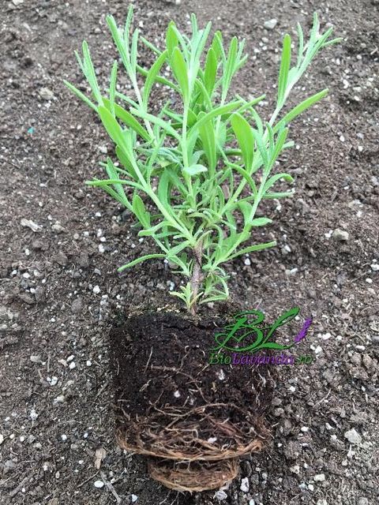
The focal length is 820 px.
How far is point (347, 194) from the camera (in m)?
0.540
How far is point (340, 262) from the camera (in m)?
0.518
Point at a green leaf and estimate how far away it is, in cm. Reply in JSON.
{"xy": [284, 69], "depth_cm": 41.1}
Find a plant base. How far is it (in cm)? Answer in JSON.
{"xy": [186, 401], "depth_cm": 41.4}
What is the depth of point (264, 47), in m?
0.595
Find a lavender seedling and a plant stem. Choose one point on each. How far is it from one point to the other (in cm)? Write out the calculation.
Lavender seedling: pixel (196, 148), depth ~ 43.7 cm
Plant stem: pixel (197, 275), depth ~ 45.0 cm
Difference across the image ~ 6.8 cm
Depth difference = 45.0 - 43.7 = 1.3 cm
Distance = sqrt(difference across the image**2 + depth difference**2) = sqrt(6.8**2 + 1.3**2) = 6.9 cm
